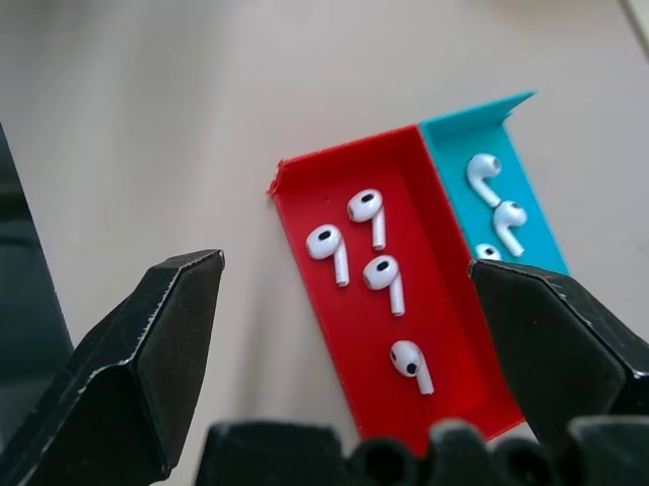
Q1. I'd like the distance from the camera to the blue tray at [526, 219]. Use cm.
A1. about 22.1 centimeters

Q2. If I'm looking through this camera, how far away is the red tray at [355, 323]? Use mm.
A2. about 199 millimeters

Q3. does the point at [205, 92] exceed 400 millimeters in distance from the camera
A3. nope

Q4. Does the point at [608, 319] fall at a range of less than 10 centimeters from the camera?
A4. yep

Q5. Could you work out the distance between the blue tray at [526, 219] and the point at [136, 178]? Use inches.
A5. about 8.2 inches

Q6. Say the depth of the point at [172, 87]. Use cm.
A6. about 20.7 centimeters

